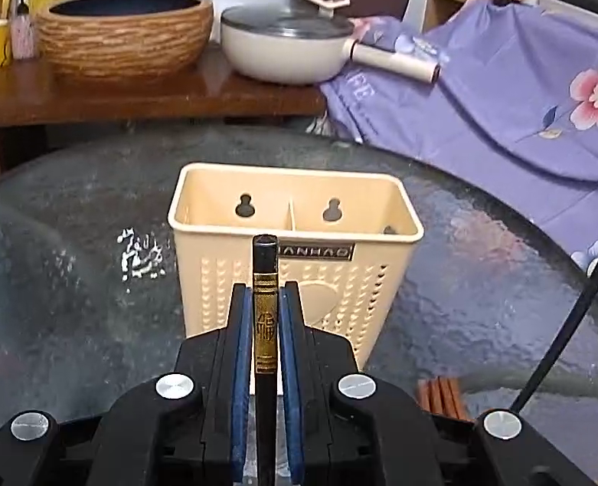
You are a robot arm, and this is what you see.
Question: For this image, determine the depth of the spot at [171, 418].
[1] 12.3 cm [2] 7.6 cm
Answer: 2

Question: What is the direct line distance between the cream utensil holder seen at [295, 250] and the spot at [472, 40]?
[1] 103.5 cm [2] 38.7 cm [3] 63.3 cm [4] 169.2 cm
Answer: 1

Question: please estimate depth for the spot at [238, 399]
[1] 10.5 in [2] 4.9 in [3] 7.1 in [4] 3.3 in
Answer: 4

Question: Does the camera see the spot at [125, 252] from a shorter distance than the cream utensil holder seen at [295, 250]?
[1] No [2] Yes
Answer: 1

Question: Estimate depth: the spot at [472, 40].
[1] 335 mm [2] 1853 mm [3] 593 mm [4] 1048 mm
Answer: 4

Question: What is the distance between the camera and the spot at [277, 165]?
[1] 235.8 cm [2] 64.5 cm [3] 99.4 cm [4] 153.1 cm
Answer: 2

